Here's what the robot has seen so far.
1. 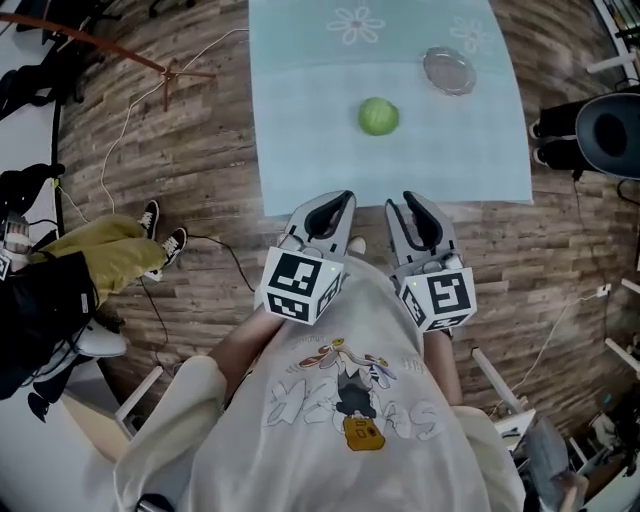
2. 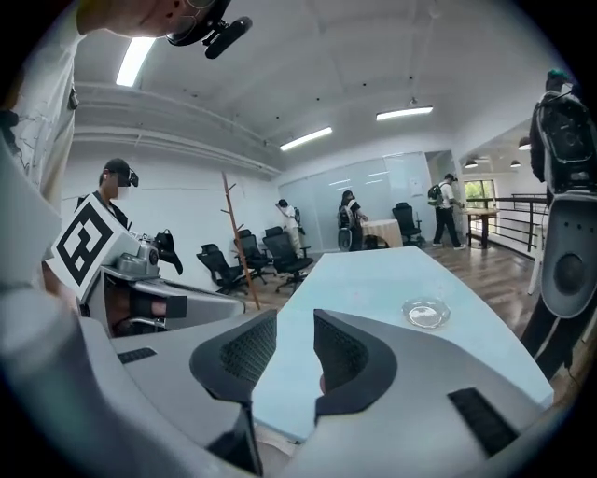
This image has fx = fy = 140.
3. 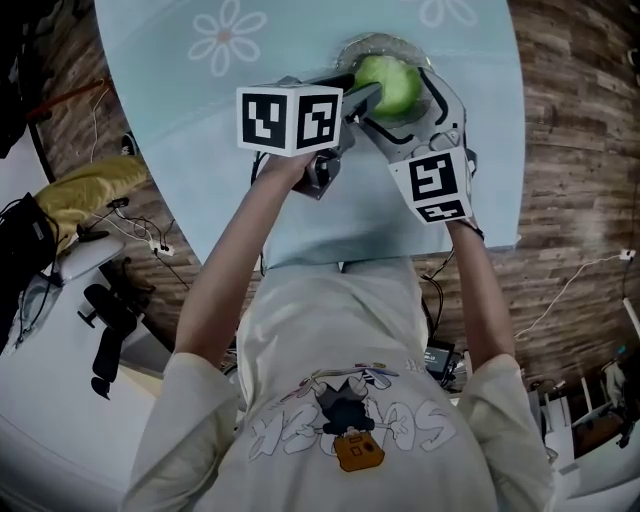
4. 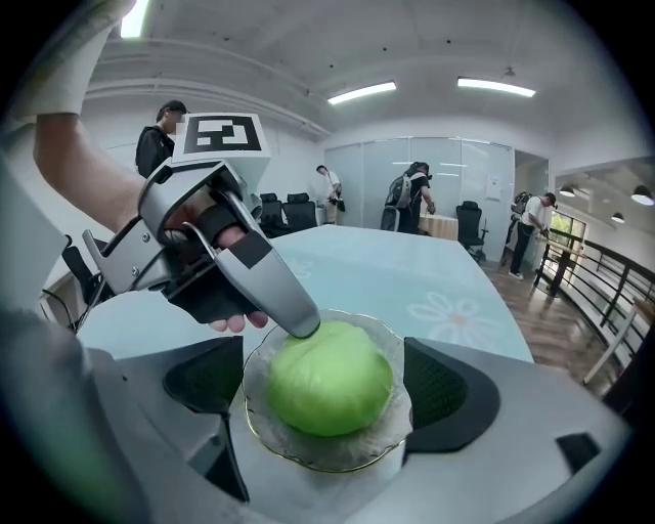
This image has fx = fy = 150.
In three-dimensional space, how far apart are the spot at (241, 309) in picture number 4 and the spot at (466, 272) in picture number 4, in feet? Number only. 1.6
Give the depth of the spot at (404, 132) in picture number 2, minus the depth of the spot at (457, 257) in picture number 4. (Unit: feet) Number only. 7.4
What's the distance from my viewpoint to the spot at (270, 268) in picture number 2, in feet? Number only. 11.5
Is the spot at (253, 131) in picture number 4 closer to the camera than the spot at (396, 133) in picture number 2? yes
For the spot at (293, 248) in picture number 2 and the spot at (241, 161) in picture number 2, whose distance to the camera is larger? spot at (241, 161) in picture number 2
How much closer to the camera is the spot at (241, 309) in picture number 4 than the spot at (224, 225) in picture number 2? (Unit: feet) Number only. 8.7
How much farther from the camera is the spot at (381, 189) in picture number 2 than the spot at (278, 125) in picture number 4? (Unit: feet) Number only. 2.0
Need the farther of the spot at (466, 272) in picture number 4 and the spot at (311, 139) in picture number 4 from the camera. spot at (311, 139) in picture number 4
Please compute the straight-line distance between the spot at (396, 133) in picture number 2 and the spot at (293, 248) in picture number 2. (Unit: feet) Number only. 13.3
